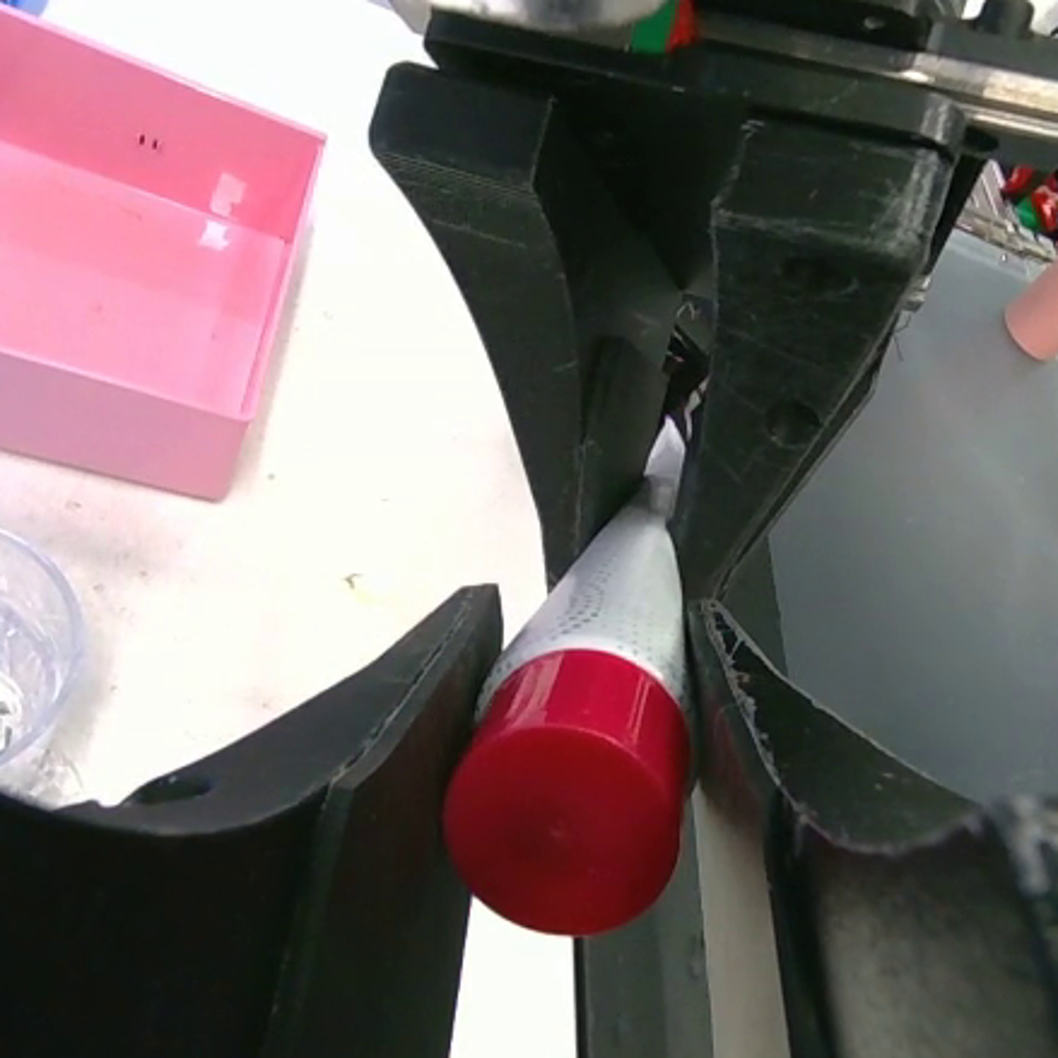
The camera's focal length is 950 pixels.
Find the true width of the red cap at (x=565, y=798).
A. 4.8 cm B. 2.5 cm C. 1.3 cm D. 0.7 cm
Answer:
B
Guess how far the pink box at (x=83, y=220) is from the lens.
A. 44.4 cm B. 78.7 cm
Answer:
A
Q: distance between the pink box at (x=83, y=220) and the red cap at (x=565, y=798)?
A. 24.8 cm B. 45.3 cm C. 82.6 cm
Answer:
B
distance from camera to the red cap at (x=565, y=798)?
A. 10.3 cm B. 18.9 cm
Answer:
A
